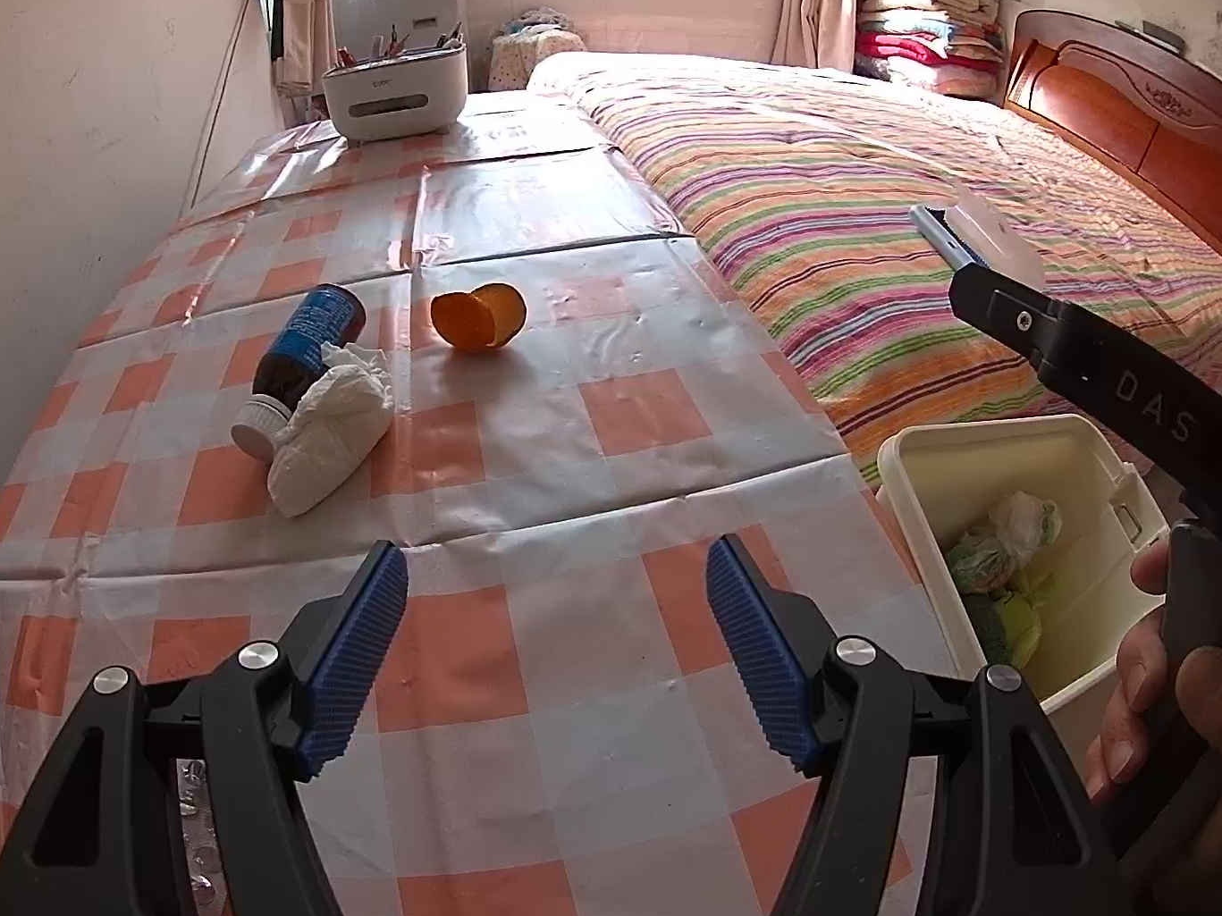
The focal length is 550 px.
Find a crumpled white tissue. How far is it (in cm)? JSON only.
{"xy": [334, 435], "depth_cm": 24.7}
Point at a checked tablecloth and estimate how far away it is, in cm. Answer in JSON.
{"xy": [522, 422], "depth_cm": 28.2}
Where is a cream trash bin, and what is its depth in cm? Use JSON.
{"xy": [960, 539], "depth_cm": 30.4}
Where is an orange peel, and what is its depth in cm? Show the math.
Pixel: (479, 319)
Edge pixels: (436, 330), (525, 309)
Span in pixels = √((525 - 436)² + (330 - 309)²) = 91 px
Real span ≈ 5.4 cm
Depth = focal length · real span / span in pixels = 550 · 5.4 / 91 = 32.6 cm
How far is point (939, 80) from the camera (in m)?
1.62
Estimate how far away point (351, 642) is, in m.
0.09
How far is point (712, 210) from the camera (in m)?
0.50
